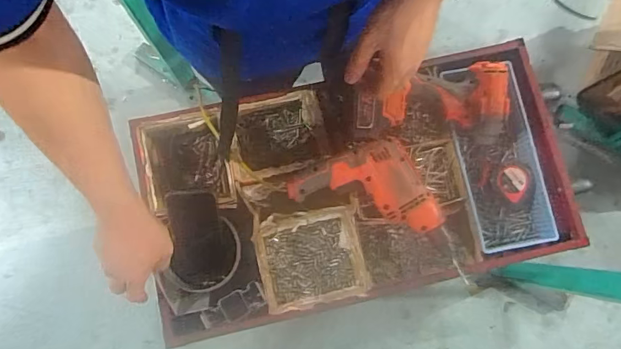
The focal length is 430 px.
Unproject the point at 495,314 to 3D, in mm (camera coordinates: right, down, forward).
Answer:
(562, 426, 1296)

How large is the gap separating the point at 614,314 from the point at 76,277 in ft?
5.389

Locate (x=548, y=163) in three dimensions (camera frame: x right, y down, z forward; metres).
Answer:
(0.395, -0.019, 0.708)

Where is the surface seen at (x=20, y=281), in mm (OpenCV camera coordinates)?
(-872, 322, 1280)

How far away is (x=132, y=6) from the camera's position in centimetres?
89.3

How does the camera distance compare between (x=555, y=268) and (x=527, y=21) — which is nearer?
(x=555, y=268)

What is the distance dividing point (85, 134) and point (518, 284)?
4.240 ft

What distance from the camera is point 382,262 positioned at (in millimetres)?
704

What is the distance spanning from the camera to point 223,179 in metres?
0.703

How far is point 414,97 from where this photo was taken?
2.390 ft

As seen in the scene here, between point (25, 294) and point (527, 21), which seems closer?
point (25, 294)

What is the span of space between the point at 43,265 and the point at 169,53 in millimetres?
763

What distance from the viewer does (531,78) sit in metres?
0.706

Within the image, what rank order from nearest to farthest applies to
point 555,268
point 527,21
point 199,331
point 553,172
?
point 199,331 < point 553,172 < point 555,268 < point 527,21

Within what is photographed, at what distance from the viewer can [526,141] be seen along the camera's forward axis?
69.9 cm

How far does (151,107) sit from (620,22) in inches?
58.42

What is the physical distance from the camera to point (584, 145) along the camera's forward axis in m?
1.388

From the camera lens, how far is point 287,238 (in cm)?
68.7

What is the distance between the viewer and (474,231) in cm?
67.3

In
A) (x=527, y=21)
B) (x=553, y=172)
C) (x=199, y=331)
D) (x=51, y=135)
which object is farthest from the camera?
(x=527, y=21)

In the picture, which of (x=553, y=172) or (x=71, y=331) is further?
(x=71, y=331)

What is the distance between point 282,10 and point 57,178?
1192 millimetres

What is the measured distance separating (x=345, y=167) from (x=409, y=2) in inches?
10.15
